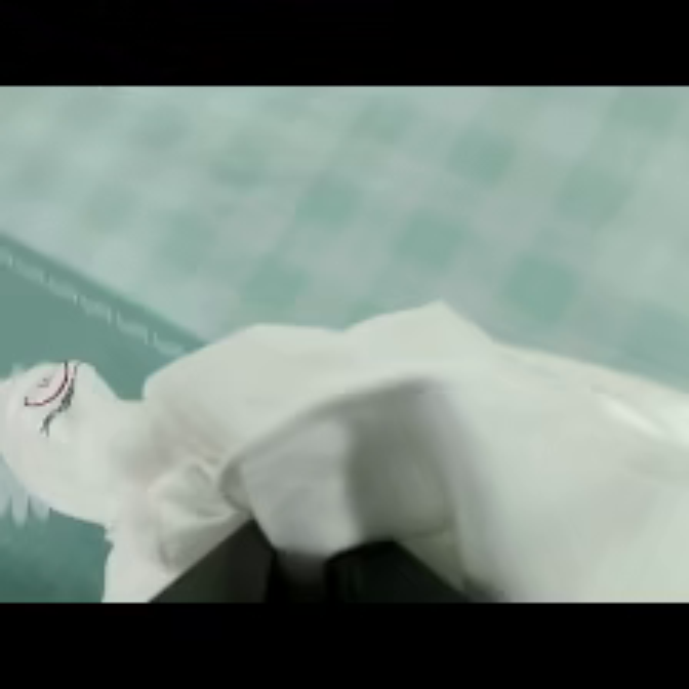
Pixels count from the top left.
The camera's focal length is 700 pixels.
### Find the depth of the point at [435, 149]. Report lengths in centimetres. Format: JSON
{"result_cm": 48.2}

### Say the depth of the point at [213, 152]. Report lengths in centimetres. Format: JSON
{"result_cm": 53.1}

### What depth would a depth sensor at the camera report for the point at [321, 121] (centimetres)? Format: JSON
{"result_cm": 51.4}

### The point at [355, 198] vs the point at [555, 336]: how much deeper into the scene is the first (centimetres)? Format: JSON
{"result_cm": 6.8}

